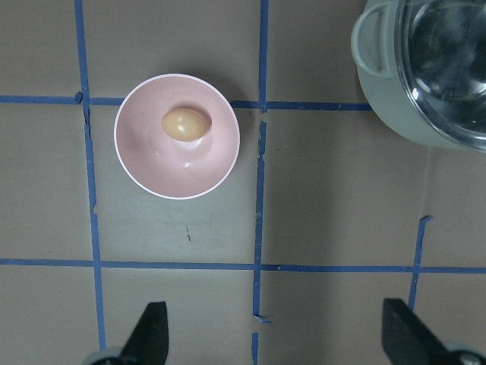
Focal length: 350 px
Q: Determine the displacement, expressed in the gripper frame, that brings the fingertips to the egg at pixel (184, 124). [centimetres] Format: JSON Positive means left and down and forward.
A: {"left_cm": 9.0, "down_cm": -10.2, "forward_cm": 30.0}
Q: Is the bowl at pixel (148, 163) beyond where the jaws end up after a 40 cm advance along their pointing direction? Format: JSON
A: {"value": false}
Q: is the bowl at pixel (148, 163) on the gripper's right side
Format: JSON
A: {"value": false}
